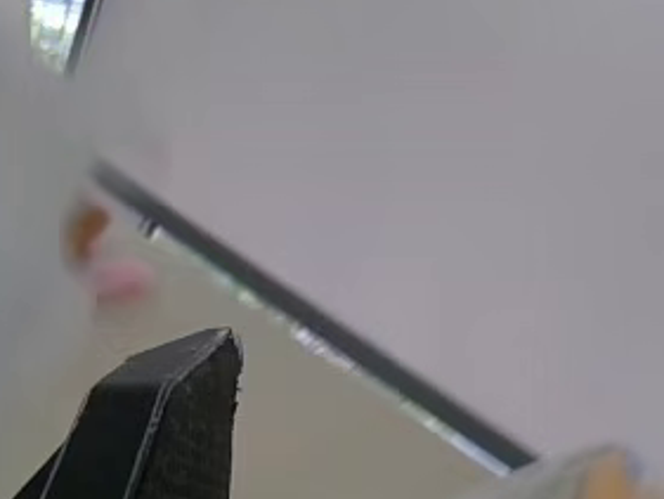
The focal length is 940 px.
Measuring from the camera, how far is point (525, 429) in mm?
717

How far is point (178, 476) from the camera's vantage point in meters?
0.08

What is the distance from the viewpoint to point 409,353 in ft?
2.51

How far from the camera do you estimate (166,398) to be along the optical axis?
0.08m

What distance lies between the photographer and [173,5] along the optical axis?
34.40 inches

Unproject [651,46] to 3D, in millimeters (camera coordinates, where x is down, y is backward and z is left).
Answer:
(-140, -655, -221)

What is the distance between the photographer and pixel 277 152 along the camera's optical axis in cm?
82.4

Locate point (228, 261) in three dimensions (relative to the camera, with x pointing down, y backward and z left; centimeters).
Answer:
(1.2, -85.8, 9.4)

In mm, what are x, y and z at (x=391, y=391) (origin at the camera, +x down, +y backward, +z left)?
(119, -778, -50)

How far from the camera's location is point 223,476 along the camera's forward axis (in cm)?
9.3

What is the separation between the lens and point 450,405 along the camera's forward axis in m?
0.76

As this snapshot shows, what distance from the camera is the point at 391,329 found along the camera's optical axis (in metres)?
0.78
